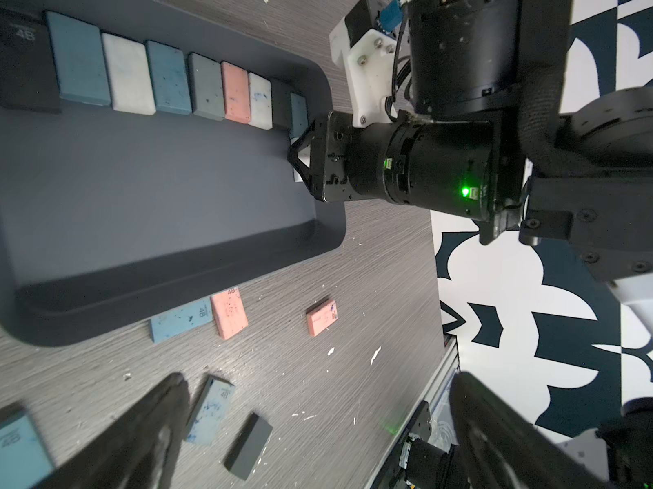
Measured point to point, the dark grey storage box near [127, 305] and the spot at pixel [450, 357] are 723 mm apart.
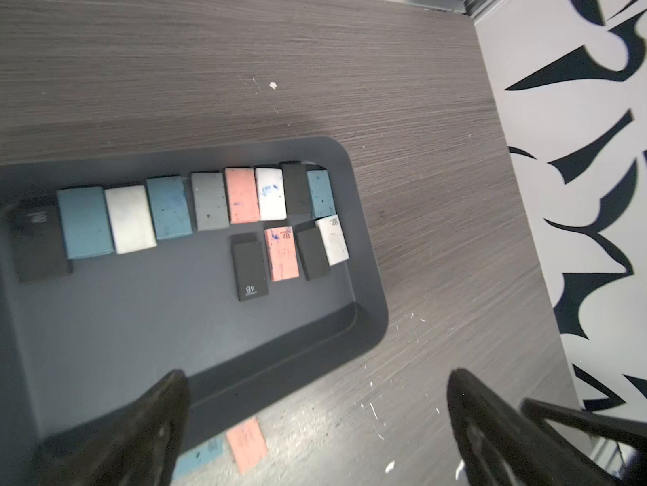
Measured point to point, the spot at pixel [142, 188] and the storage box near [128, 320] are 91 mm apart.
